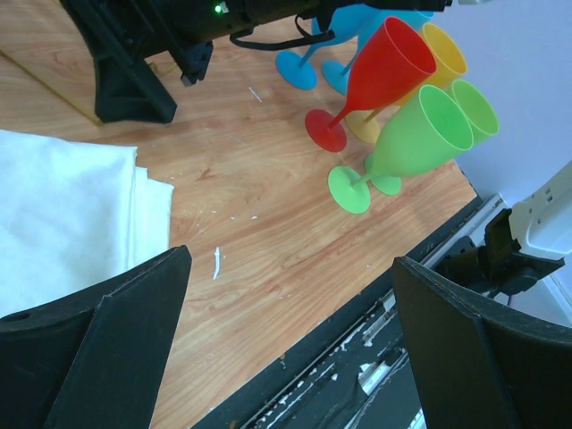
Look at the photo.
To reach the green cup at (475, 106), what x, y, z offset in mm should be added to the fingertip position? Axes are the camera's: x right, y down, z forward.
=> (238, -161, 296)
